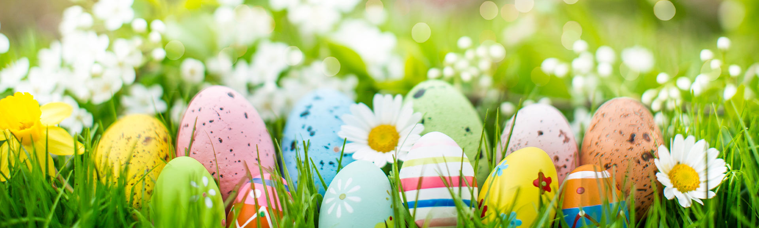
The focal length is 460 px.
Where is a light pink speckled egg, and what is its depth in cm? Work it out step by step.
Position in the image: (225, 136)
Edge pixels: (196, 95), (255, 175)
Span in pixels = sqrt((255 - 196)^2 + (175 - 95)^2) = 99 px
Physical span ≈ 5.0 cm
Depth = focal length * physical span / span in pixels = 460 * 5.0 / 99 = 23.2 cm
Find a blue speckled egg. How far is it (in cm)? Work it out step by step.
Position in the image: (319, 133)
Edge pixels: (319, 192), (324, 90)
Span in pixels = sqrt((324 - 319)^2 + (192 - 90)^2) = 102 px
Physical span ≈ 5.5 cm
Depth = focal length * physical span / span in pixels = 460 * 5.5 / 102 = 24.8 cm
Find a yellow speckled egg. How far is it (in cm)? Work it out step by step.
Position in the image: (134, 153)
Edge pixels: (127, 198), (141, 114)
Span in pixels = sqrt((141 - 127)^2 + (198 - 114)^2) = 85 px
Physical span ≈ 4.1 cm
Depth = focal length * physical span / span in pixels = 460 * 4.1 / 85 = 22.2 cm
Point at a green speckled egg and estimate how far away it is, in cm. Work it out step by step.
Position in the image: (450, 118)
Edge pixels: (420, 83), (489, 169)
Span in pixels = sqrt((489 - 420)^2 + (169 - 83)^2) = 110 px
Physical span ≈ 5.8 cm
Depth = focal length * physical span / span in pixels = 460 * 5.8 / 110 = 24.3 cm
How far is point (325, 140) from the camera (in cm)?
24.4
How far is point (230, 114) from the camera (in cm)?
23.4
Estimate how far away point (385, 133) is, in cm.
24.7
